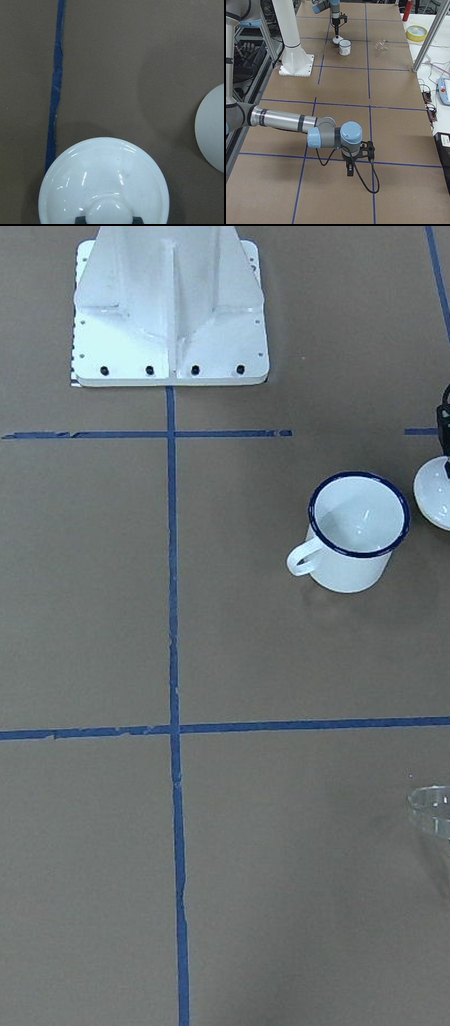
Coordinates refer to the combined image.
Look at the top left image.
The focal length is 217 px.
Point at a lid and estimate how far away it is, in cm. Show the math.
Location: (104, 182)
Edge pixels: (43, 180), (165, 180)
Span in pixels = 165 - 43 = 122 px
Physical span ~ 9.8 cm
Depth = focal length * physical span / span in pixels = 217 * 9.8 / 122 = 17.4 cm
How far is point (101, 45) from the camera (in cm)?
21.9
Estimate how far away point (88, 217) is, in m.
0.156
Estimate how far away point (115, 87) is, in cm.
21.8
